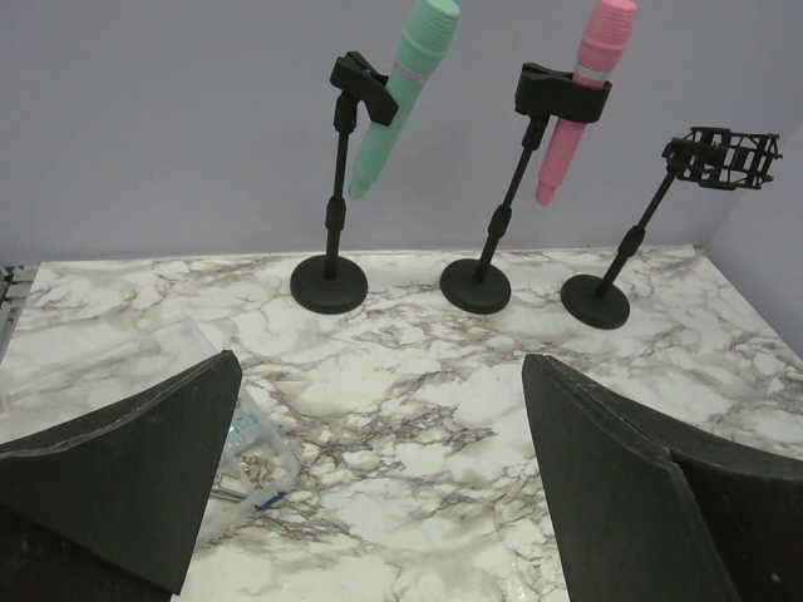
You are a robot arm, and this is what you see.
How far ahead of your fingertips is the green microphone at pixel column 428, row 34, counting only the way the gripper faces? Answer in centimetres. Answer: about 37.5cm
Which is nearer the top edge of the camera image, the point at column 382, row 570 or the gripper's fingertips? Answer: the gripper's fingertips
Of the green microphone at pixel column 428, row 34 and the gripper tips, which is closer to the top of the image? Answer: the green microphone at pixel column 428, row 34
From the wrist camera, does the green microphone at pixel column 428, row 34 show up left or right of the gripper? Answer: right
